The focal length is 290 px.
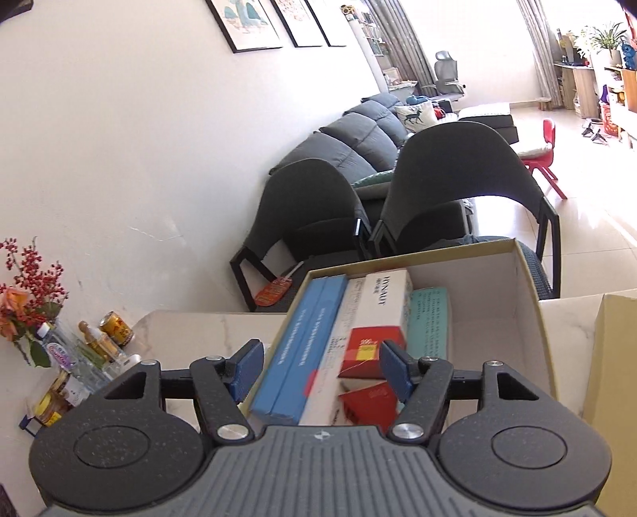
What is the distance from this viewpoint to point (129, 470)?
3.7 cm

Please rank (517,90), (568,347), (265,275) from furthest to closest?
(517,90) → (265,275) → (568,347)

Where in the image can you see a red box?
(372,352)

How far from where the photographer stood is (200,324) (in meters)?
0.594

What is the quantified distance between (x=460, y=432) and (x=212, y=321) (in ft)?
1.930

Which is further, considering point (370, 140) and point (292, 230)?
point (370, 140)

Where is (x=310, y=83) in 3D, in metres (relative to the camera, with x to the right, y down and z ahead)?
(-0.069, -1.300, 1.712)

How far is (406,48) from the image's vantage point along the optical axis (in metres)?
3.137

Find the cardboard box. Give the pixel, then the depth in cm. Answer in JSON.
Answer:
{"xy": [534, 318], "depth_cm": 19.7}

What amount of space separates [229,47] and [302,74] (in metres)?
0.676

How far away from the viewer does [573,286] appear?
3.247 ft

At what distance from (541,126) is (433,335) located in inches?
146.99

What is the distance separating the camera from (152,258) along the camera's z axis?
2.655ft

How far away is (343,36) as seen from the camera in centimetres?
233.1

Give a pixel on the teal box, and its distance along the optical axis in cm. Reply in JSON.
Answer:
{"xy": [428, 322], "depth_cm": 26.4}

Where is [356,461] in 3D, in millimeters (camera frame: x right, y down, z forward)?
(7, 34, 47)

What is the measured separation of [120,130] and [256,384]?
90.5cm

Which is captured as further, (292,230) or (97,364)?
(292,230)

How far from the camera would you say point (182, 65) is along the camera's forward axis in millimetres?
867

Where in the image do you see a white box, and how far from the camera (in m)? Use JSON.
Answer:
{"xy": [386, 302], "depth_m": 0.271}

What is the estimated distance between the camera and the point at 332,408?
217mm
